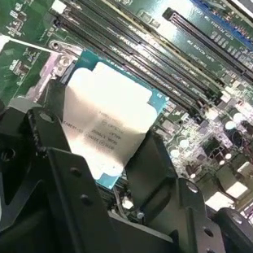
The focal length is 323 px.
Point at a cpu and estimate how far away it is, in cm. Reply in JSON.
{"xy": [107, 126], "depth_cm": 14.2}
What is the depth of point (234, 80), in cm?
26.4
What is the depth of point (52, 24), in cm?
24.6
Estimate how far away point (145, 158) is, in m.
0.14
